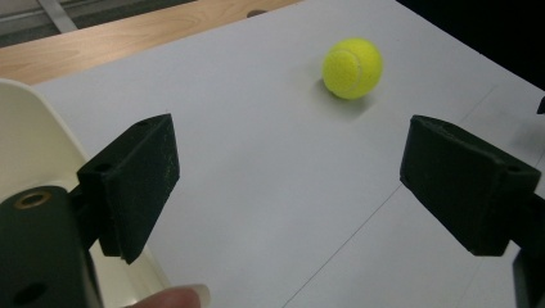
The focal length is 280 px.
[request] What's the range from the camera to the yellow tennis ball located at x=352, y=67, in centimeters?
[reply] 28.9
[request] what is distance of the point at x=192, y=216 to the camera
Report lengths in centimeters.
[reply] 22.2
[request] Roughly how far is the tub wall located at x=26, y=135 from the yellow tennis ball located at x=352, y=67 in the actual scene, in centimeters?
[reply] 27.9
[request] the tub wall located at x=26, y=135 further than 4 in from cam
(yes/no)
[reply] Yes.
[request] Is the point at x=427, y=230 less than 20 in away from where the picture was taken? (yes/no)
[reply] Yes.
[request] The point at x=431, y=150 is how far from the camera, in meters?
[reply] 0.086
